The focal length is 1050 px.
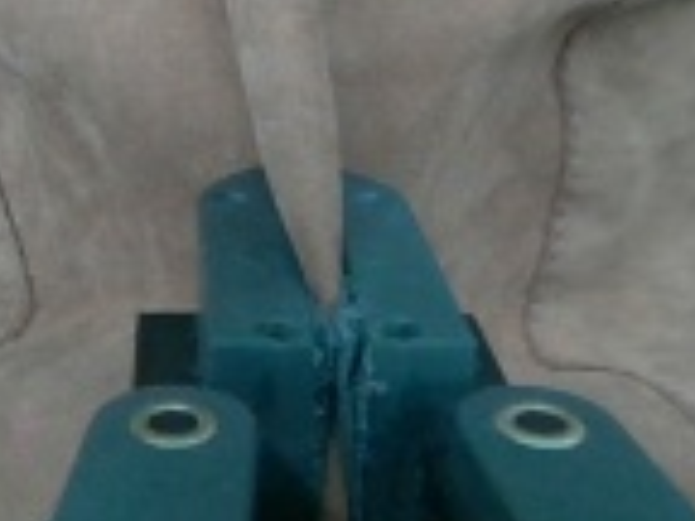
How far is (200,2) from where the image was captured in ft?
0.43

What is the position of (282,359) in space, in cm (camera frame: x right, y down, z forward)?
(-0.5, 0.8, 8.3)

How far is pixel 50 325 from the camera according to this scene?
0.512ft

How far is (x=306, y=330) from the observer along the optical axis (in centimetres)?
8.5

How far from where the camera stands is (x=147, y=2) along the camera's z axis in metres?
0.13

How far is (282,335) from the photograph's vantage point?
85 mm

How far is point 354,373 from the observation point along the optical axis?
8.6cm

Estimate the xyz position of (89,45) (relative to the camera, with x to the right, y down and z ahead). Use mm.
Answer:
(-35, -29, 138)

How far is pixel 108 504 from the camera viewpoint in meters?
0.06

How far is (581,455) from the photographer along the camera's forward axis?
73mm

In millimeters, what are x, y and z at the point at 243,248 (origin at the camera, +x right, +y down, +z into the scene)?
(-10, -1, 99)

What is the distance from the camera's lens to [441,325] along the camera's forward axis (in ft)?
0.28
